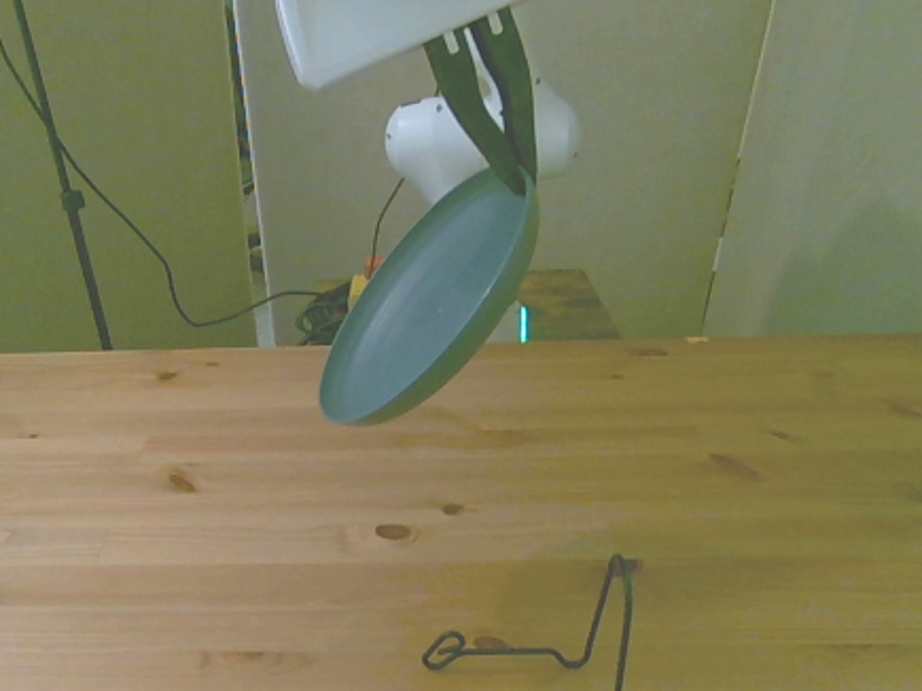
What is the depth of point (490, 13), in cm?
46.9
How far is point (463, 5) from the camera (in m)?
0.460
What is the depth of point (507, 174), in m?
0.492
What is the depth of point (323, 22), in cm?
45.4
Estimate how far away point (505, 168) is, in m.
0.491
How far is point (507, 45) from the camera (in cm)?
47.4
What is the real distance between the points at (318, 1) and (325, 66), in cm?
3.4
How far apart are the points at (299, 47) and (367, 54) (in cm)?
3.8
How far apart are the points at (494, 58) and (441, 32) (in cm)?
3.4
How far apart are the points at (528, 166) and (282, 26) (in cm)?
16.2
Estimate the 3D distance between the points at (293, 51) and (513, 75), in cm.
12.8
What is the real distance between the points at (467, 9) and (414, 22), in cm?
3.1
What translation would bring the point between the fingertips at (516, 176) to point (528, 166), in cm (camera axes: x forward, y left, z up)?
-1.2, -0.5, 0.3
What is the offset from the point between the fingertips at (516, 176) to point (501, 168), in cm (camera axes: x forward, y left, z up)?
-1.1, 1.1, 0.2
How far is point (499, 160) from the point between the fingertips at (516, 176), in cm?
2.0
